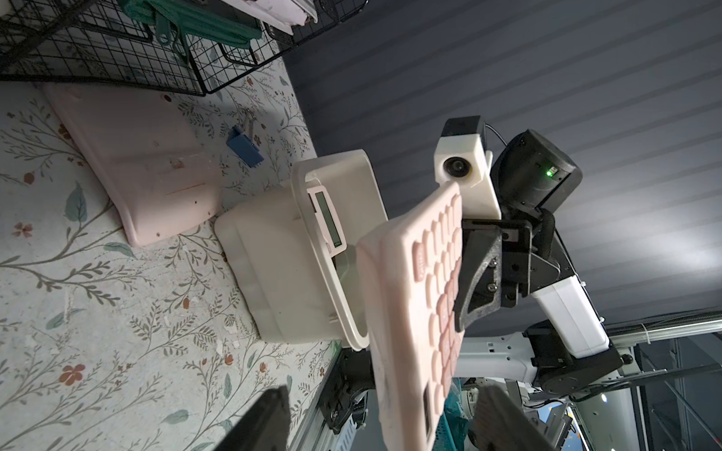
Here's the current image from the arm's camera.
- how far away is the surface at (56, 97) from the camera in this shot
- 258 millimetres
- I'd like the distance from the camera to the surface at (491, 9).
- 616 millimetres
- How far is the surface at (300, 295) to the surface at (496, 411)?
- 293 millimetres
- Is the surface at (639, 251) more than 350 millimetres from where the picture was taken? Reply YES or NO.
- YES
- Which lies at a shorter distance from the camera: the surface at (204, 123) or the surface at (300, 295)?
- the surface at (300, 295)
- What distance separates the surface at (431, 29) from the camera?
- 653 millimetres
- Range to the surface at (496, 411)?
- 78 millimetres
